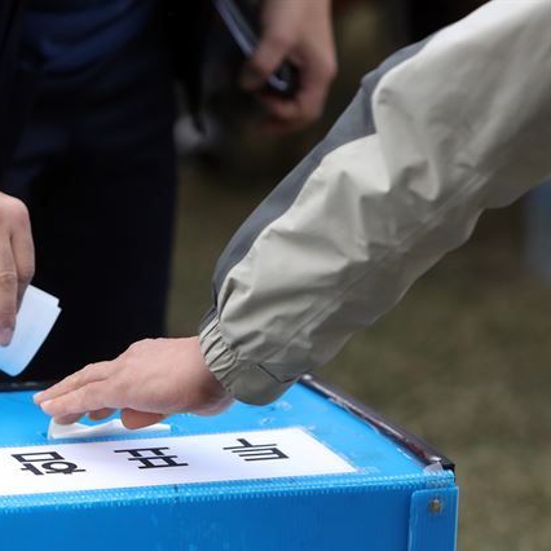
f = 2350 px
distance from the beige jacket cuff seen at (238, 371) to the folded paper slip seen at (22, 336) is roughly 0.30 metres
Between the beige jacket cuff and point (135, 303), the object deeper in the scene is point (135, 303).
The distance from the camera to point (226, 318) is 2.03 metres.
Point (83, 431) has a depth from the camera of 2.26 metres.
